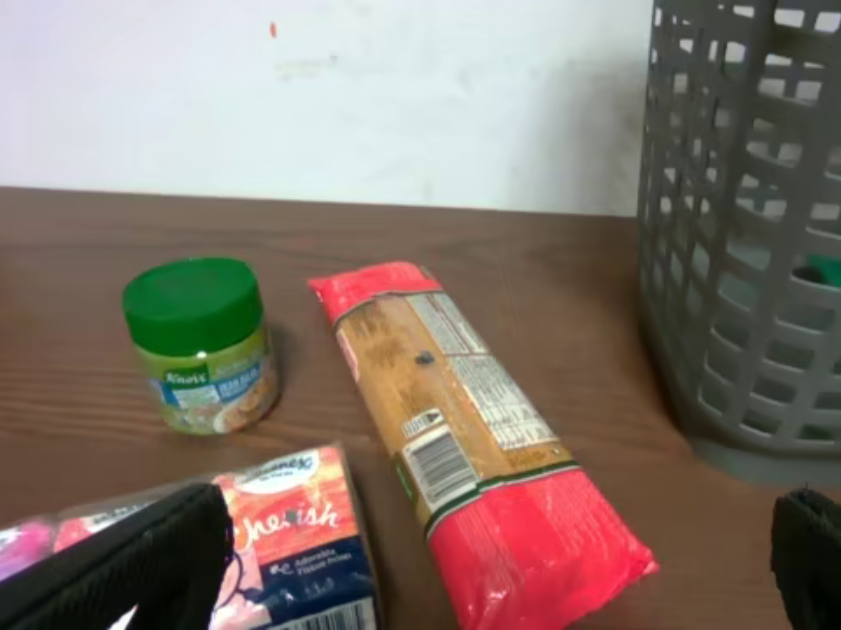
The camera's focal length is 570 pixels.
**What left-right and up-down translation of the end effector aligns it with the red pasta packet seen at (538, 552), leaving depth alone, in mm? Roughly is fine.**
right: 16 mm and down: 122 mm

**Which horizontal and vertical shift centers the end effector on the long multicoloured tissue pack seen at (300, 543), in mm? Roughly is fine.**
left: 74 mm and down: 96 mm

**The gripper needs to line up with the container seen at (191, 300); what side-to-side move does that take, in mm? Roughly is fine.**
left: 159 mm

